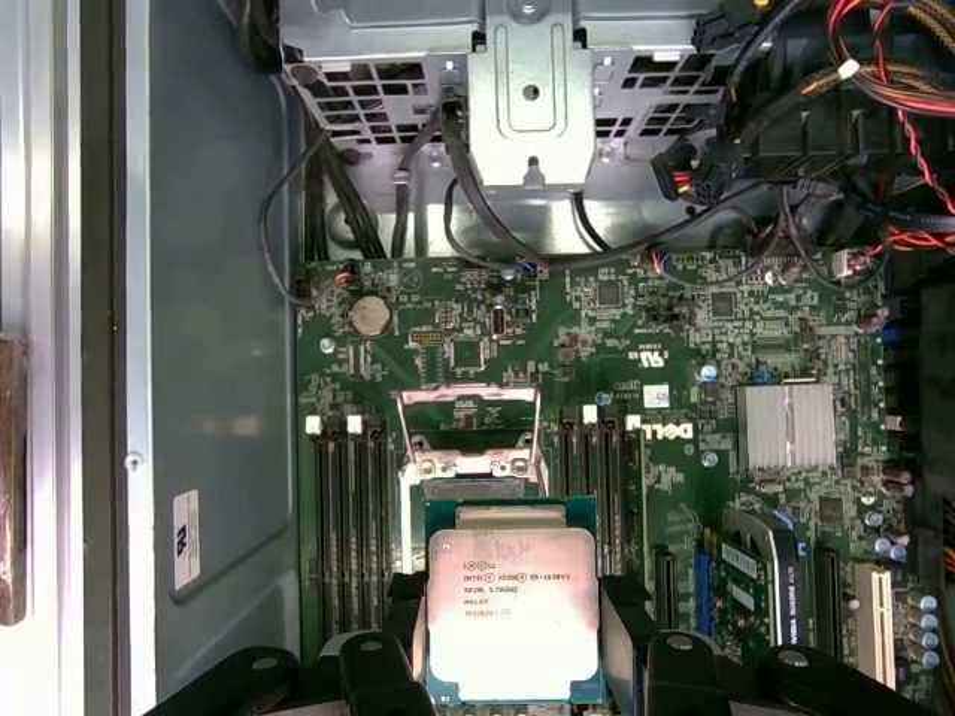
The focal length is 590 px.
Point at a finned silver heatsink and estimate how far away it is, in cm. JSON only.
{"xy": [787, 421], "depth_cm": 29.2}
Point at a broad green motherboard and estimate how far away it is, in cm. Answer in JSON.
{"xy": [718, 410], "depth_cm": 30.1}
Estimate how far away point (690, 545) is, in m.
0.300
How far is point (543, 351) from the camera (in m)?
0.304
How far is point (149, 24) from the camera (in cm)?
16.2
